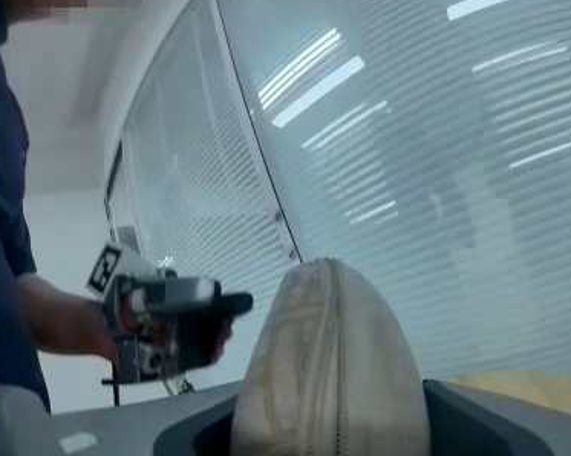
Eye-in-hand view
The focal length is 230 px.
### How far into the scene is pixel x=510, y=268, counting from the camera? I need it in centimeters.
27.2

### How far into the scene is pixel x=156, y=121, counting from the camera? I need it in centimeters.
120.1

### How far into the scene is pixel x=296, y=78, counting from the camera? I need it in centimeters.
56.9

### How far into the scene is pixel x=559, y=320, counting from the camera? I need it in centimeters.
19.9

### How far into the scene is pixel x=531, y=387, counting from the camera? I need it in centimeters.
20.0

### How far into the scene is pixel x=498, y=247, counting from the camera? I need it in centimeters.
28.9

